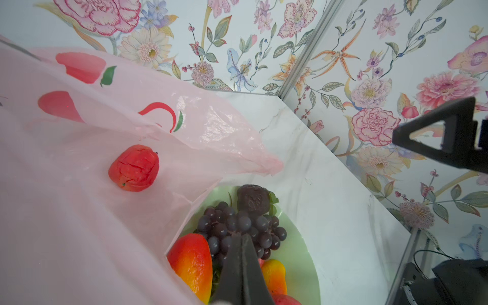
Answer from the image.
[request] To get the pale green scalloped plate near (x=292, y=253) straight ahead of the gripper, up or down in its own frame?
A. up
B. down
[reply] B.
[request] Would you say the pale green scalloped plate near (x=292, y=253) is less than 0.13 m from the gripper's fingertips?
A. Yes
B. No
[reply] B.
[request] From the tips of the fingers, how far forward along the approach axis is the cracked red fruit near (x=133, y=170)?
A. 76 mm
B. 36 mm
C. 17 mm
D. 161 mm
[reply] D.
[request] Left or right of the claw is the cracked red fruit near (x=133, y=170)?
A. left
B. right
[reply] A.
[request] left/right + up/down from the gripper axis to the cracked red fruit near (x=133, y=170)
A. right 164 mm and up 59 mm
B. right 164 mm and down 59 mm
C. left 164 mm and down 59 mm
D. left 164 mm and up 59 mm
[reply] C.
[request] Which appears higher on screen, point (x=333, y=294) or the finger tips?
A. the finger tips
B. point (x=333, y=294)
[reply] A.
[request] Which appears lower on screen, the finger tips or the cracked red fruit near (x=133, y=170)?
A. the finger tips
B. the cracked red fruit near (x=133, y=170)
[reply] A.
